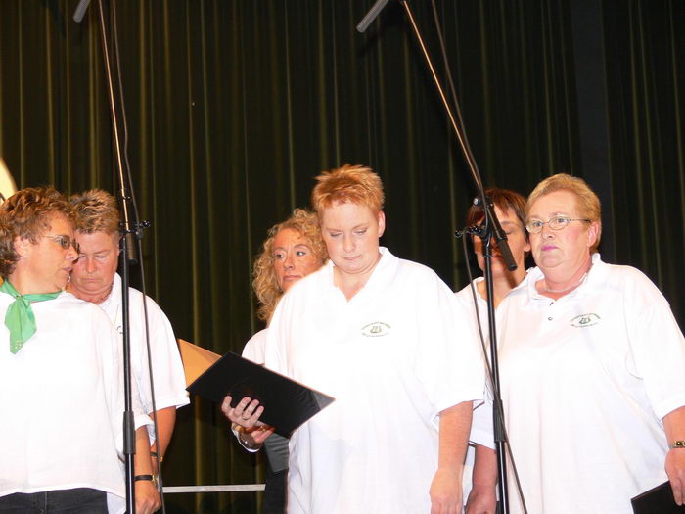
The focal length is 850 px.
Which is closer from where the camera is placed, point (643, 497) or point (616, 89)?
point (643, 497)

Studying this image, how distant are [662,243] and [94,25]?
3748 mm

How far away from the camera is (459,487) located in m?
2.46

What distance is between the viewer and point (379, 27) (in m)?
5.36

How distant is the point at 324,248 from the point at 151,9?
2.06 m

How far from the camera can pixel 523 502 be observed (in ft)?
7.97

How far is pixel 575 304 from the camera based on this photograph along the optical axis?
2.83 metres

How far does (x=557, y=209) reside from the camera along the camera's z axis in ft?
9.62

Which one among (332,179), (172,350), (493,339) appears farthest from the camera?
(172,350)

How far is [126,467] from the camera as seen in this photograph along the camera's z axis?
87.9 inches

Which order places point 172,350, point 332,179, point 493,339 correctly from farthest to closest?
point 172,350
point 332,179
point 493,339

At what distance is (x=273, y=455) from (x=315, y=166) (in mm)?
2216

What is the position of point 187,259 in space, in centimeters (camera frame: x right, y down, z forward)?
(-89, 2, 487)

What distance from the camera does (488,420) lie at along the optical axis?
297cm

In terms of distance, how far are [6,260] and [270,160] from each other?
2.66 metres

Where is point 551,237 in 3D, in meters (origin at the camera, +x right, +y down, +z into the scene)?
(0.72, -0.07, 2.91)

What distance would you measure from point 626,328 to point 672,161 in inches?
130

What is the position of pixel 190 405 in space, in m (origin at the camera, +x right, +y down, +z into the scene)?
(-0.85, 0.83, 4.73)

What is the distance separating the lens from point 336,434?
258cm

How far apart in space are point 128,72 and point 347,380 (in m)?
2.99

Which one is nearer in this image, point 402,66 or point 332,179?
point 332,179

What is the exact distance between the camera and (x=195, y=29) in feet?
16.4

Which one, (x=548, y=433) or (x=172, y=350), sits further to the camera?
(x=172, y=350)
